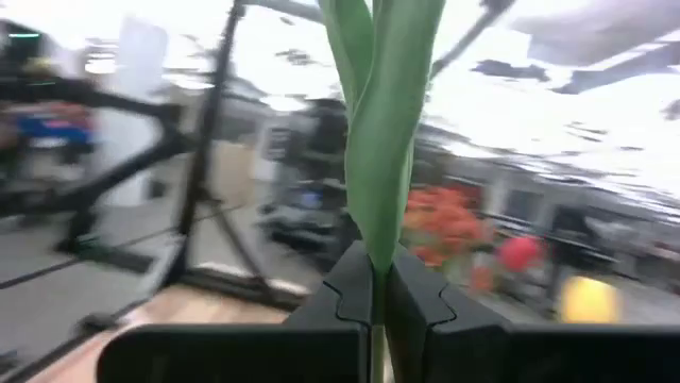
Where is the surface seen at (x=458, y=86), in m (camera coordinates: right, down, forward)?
(1.388, -1.258, 4.074)

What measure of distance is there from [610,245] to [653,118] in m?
1.592

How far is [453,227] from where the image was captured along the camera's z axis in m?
0.455

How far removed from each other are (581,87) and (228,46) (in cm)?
450.8

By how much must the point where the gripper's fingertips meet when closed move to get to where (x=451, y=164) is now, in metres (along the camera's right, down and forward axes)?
(1.344, -0.371, 4.146)

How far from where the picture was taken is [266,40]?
4092 millimetres

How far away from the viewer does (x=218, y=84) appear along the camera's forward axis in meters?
0.730

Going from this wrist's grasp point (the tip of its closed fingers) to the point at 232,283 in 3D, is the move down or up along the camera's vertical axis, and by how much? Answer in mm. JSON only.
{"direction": "down", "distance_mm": 192}

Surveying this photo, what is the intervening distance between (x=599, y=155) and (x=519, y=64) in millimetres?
1570

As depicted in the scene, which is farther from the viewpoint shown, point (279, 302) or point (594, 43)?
point (594, 43)

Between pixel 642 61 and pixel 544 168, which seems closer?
pixel 642 61

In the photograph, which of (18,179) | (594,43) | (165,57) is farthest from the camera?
(165,57)

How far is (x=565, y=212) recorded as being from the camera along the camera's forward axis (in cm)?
429.2

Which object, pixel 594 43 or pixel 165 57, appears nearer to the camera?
pixel 594 43

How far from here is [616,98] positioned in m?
4.045

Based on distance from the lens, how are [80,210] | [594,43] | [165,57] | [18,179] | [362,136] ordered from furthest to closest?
1. [165,57]
2. [594,43]
3. [18,179]
4. [80,210]
5. [362,136]

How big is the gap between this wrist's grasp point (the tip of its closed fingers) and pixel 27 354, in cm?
56.7

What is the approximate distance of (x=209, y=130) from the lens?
738 millimetres

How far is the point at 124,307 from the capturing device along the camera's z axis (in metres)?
0.610

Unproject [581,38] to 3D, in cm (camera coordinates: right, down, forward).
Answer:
(242.2, -155.1, 343.9)

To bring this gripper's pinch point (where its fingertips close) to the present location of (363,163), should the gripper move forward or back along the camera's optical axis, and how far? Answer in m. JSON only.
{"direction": "back", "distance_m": 0.021}

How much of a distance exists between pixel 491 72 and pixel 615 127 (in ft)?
5.578

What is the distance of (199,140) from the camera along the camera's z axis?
2.417 ft

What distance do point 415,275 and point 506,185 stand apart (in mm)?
4680

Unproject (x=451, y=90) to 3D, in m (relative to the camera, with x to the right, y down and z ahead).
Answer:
(1.306, -1.214, 4.097)

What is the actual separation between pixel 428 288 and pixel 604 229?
534.8 centimetres

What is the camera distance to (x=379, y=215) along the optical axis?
90 mm
